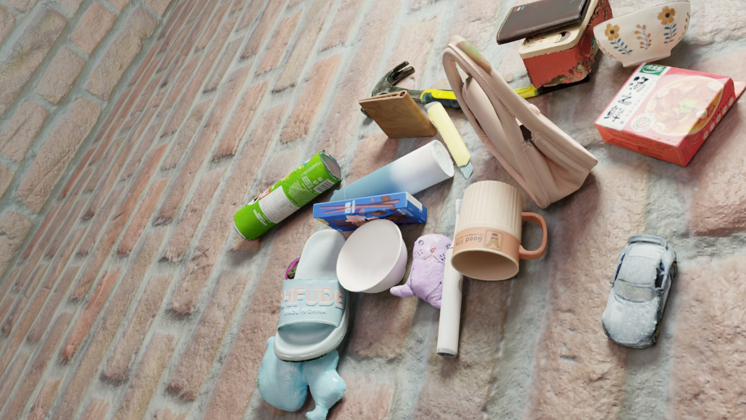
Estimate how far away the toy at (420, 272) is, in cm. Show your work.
Opposite edges: (435, 233), (416, 296)
Real span ≈ 9.2 cm
Apparent span = √((435 − 416)² + (296 − 233)²) = 66 px
Focal length ≈ 530 px
Distance from the camera = focal length × real span / apparent span = 530 × 9.2 / 66 = 73.9 cm
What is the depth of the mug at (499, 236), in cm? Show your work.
Opposite edges: (495, 180), (495, 281)
Real span ≈ 12.9 cm
Apparent span = 281 − 180 = 101 px
Distance from the camera = focal length × real span / apparent span = 530 × 12.9 / 101 = 67.7 cm
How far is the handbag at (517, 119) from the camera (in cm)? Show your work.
Opposite edges: (442, 55), (583, 183)
Real span ≈ 24.2 cm
Apparent span = √((583 − 442)² + (183 − 55)²) = 190 px
Distance from the camera = focal length × real span / apparent span = 530 × 24.2 / 190 = 67.5 cm
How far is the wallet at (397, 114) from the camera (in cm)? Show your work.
Opposite edges: (359, 100), (436, 132)
Real span ≈ 14.6 cm
Apparent span = √((436 − 359)² + (132 − 100)²) = 83 px
Distance from the camera = focal length × real span / apparent span = 530 × 14.6 / 83 = 93.2 cm
